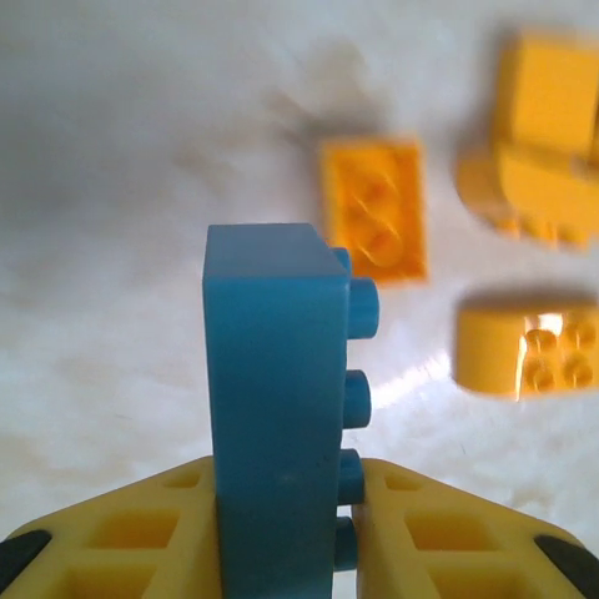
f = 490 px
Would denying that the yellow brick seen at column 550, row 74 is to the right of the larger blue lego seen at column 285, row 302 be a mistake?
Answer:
yes
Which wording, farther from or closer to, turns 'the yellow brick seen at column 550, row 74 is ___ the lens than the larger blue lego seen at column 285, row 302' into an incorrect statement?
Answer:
closer to
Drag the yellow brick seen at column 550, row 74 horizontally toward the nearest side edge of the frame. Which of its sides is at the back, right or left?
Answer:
left
